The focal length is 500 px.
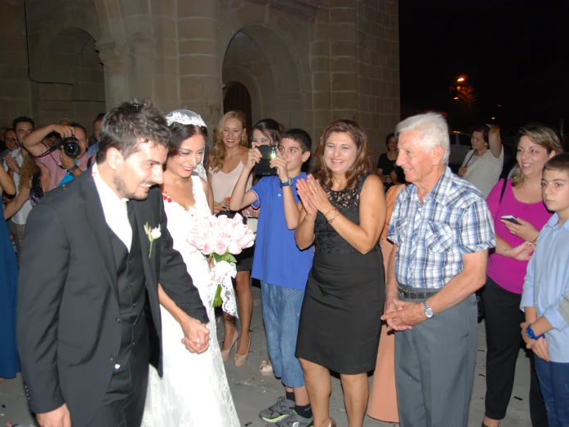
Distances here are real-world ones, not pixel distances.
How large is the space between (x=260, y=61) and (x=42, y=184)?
783 cm

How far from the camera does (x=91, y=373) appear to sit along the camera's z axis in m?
2.13

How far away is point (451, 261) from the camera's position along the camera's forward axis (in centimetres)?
281

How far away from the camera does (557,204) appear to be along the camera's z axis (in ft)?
9.47

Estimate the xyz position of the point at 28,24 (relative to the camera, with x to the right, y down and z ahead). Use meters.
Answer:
(-5.84, -4.31, 11.56)

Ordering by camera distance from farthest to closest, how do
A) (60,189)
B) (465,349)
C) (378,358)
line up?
(378,358)
(465,349)
(60,189)

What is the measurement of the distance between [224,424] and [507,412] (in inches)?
95.4

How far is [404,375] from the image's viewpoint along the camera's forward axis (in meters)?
3.02

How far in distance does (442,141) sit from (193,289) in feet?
5.35

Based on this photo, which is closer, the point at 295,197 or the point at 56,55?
the point at 295,197

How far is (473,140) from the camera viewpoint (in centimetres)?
765

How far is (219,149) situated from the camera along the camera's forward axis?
5290 mm

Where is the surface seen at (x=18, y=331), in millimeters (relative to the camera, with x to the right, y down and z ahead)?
(-1043, 464, 1982)

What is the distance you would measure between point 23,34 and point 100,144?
11.0 m

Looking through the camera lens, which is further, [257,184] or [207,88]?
[207,88]

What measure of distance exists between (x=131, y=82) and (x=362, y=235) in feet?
22.9

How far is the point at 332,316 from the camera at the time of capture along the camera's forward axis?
3242mm

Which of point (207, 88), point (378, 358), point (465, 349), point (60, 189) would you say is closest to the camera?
point (60, 189)

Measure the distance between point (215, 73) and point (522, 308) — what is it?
7.44 meters

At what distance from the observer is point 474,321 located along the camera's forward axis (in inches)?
115

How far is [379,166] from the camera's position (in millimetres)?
10768

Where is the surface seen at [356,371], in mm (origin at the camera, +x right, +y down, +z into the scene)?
(454, 995, 3181)

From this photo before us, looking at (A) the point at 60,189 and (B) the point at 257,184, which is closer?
(A) the point at 60,189
